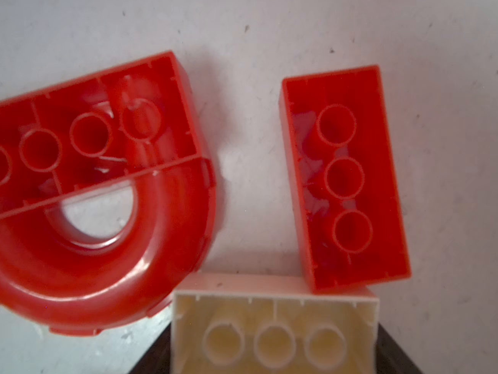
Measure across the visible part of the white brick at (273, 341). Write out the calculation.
True span ≈ 6.2 cm
Opposite edges: (171, 338), (375, 344)
Span in pixels = √((375 − 171)² + (344 − 338)²) = 204 px
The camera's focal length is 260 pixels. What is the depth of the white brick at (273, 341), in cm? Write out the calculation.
Depth = focal length × true span / span in pixels = 260 × 6.2 / 204 = 7.9 cm
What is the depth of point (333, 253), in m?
0.09
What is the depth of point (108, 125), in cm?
8.2
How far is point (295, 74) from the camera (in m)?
0.11
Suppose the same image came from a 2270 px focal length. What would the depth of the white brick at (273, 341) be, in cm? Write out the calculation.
Depth = focal length × true span / span in pixels = 2270 × 6.2 / 204 = 69.0 cm
